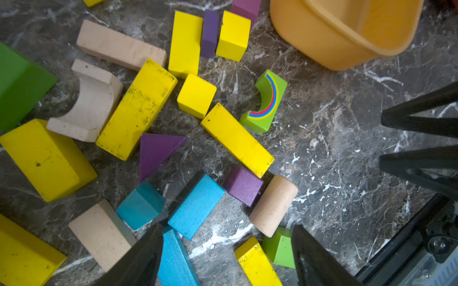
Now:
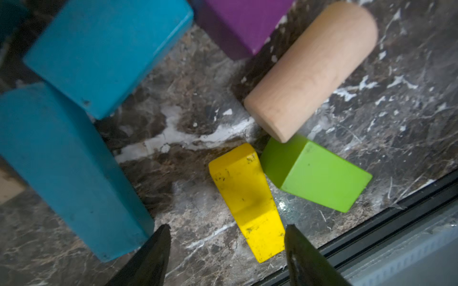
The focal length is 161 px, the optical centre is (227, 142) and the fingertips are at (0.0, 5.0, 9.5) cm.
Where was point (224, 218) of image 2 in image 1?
out of view
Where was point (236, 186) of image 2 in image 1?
[251, 264]
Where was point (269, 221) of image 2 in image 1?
out of view
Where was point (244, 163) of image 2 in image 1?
[253, 250]
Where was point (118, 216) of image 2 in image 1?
out of view
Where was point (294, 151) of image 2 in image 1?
[276, 241]
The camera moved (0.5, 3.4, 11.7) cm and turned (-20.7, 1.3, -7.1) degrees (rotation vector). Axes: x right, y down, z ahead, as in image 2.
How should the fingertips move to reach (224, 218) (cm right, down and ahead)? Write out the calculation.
Same point in image 1: out of view, so can't triangulate
Estimated depth ~ 12.4 cm
Right of the camera ~ -0.2 cm
Down from the camera ~ 5.5 cm
From the fingertips = (right, down, depth) - fingertips = (-0.2, 5.5, 12.4) - (0.0, 5.0, 9.5) = (-0.2, 0.5, 2.9) cm
Between the fingers? no
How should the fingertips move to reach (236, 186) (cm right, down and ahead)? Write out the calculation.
Same point in image 1: (251, 264)
Lens distortion: small
With the camera's turn undone = (251, 264) rotated by (20.7, -1.3, 7.1) degrees = (234, 191)
Disparity in y = 191 - 186 = 5 px, too small to triangulate
Estimated depth ~ 9.8 cm
Right of the camera ~ 0.6 cm
Down from the camera ~ 2.5 cm
From the fingertips = (right, down, depth) - fingertips = (0.6, 2.5, 9.8) - (0.0, 5.0, 9.5) = (0.6, -2.5, 0.3) cm
Between the fingers? no
